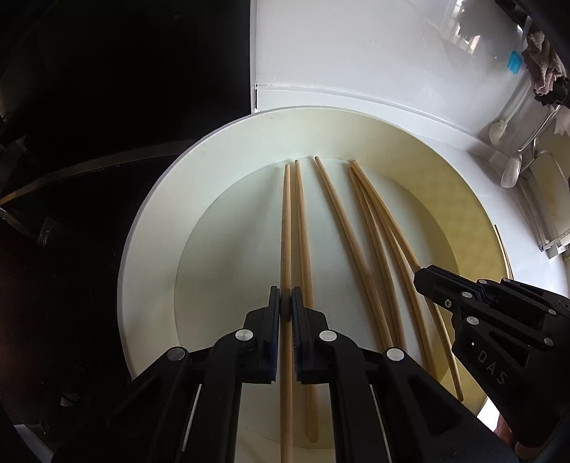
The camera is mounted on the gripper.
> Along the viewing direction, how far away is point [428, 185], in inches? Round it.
approx. 7 inches
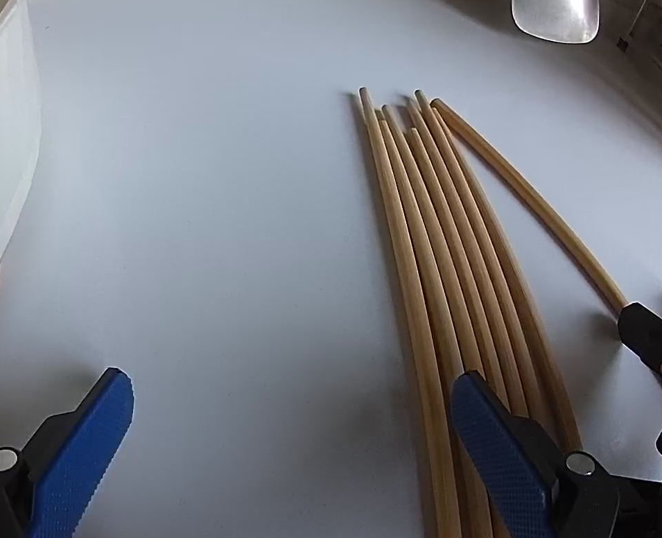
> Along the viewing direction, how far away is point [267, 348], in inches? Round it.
approx. 5 inches
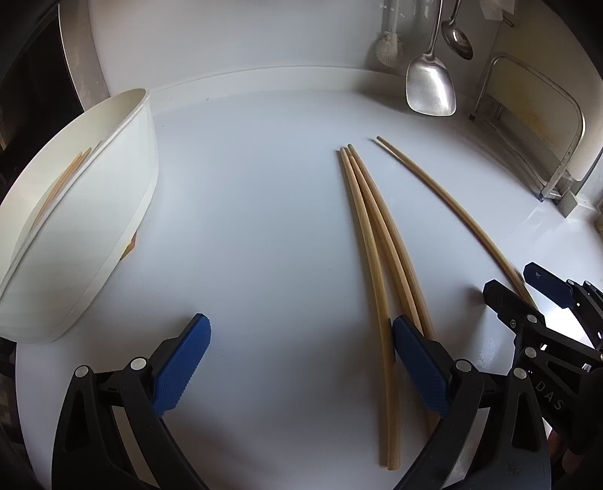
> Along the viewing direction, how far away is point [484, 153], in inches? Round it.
approx. 9 inches
